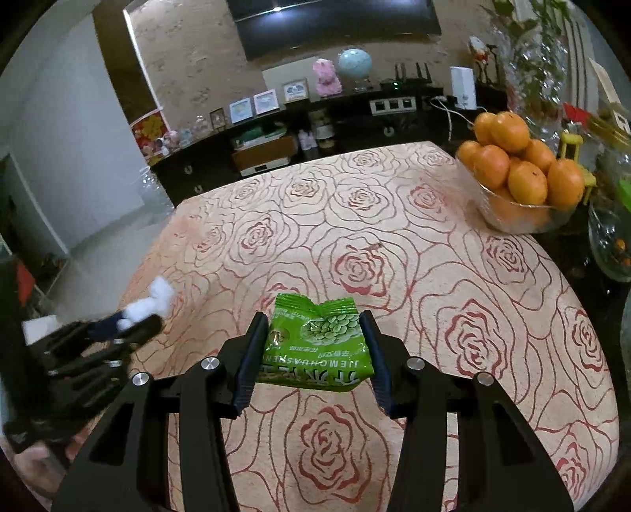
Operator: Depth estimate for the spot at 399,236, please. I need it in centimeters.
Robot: 28.2 cm
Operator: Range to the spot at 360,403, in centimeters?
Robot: 16.2 cm
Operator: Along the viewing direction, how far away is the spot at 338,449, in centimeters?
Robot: 13.9 cm
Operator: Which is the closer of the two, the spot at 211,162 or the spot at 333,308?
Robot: The spot at 333,308
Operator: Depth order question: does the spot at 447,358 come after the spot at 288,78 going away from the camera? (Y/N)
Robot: N
